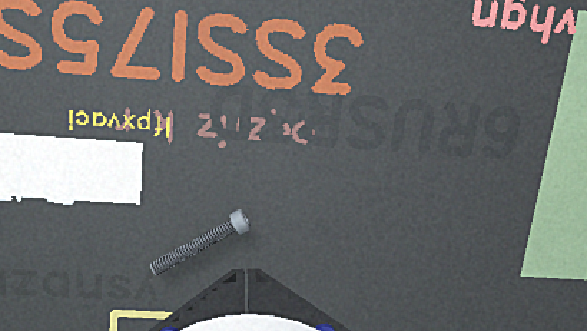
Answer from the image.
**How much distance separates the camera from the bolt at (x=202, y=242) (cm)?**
17.2 centimetres

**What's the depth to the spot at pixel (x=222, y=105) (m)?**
0.167 metres

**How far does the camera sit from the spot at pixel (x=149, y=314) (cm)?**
18.3 centimetres

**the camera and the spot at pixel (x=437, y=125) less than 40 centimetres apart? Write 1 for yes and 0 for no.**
1

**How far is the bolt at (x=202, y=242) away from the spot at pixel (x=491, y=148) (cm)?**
12.5 centimetres

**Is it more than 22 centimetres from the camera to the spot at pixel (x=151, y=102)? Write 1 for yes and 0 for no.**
0

